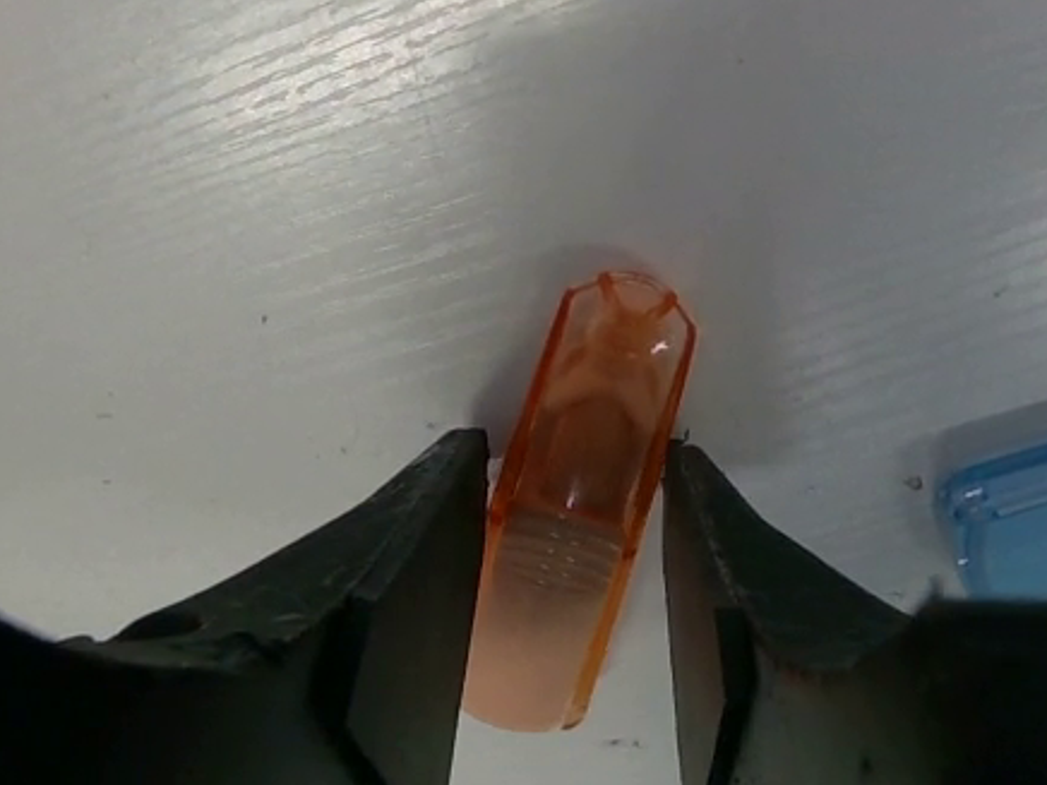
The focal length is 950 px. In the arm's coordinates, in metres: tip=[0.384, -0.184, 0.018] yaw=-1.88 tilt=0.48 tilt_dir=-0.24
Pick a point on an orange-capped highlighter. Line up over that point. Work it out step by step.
Orange-capped highlighter: at (584, 462)
Spot straight below the gripper: (569, 457)
Gap right in the image ≈ 0.002 m
Gap up in the image ≈ 0.003 m
Image right, in the arm's axes = (cos(yaw), sin(yaw)) = (cos(-1.88), sin(-1.88)) = (-0.304, -0.953)
Image up, in the arm's axes = (-sin(yaw), cos(yaw)) = (0.953, -0.304)
Move = gap right × image right + gap up × image up = 0.002 × (-0.304, -0.953) + 0.003 × (0.953, -0.304) = (0.002, -0.003) m
Target = tip + move = (0.384, -0.184) + (0.002, -0.003) = (0.386, -0.187) m
Length of the move = √(0.002² + (-0.003)²) = 0.004 m
Lined up already (within 0.02 m)? 0.004 < 0.02, so yes
